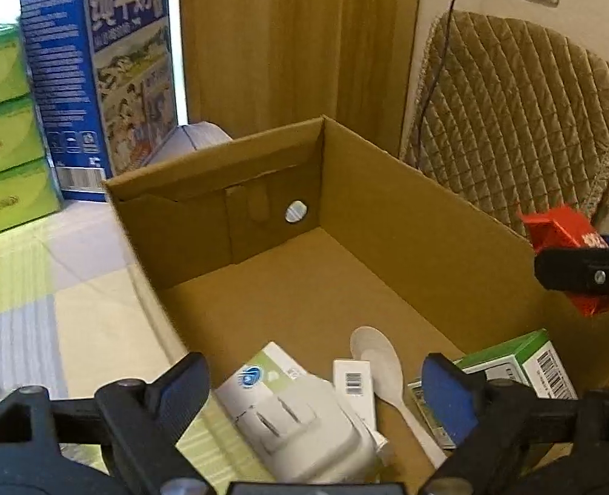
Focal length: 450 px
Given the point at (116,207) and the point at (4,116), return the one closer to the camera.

the point at (116,207)

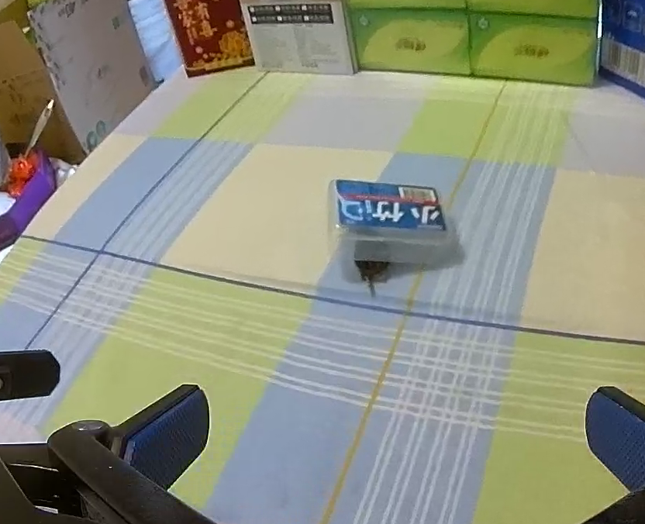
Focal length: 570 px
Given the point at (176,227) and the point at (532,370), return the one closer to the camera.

the point at (532,370)

